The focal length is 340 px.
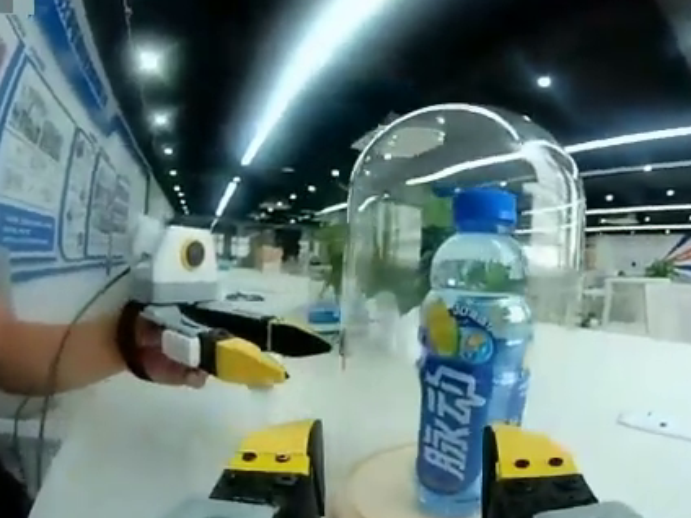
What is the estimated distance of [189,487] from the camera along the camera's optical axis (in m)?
0.20

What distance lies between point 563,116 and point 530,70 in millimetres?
767

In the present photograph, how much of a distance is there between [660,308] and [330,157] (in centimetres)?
436.7

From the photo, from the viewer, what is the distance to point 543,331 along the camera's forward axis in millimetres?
872

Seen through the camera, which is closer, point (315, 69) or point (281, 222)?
point (315, 69)

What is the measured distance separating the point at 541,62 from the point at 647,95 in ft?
3.73

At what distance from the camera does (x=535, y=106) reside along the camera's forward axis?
109.73 inches

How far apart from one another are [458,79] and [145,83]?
336.3 cm

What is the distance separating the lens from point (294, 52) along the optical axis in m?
2.65

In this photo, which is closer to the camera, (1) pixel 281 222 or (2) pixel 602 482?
(2) pixel 602 482

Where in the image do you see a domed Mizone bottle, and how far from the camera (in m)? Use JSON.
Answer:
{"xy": [470, 347], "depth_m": 0.164}

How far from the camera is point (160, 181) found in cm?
543.6

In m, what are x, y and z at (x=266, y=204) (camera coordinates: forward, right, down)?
(5.498, -1.306, -0.878)

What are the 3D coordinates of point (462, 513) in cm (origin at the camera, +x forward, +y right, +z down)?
(16.6, 6.6, 16.4)

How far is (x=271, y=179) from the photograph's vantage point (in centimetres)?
546.9

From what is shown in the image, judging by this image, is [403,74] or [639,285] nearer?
[639,285]

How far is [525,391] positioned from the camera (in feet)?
0.56

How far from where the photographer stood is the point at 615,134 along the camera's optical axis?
8.877 ft
